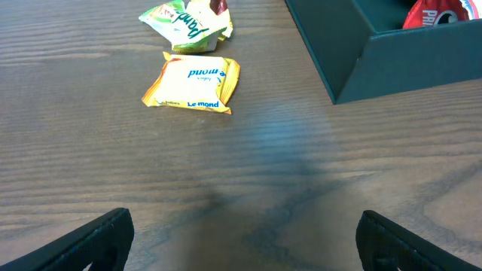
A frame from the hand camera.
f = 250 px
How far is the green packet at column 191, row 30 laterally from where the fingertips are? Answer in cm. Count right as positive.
-4.9
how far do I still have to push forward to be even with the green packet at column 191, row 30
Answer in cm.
18.6
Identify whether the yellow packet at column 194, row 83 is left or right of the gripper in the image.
left
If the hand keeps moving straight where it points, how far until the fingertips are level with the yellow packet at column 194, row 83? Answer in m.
0.144
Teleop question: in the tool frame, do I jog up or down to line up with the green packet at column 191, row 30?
up
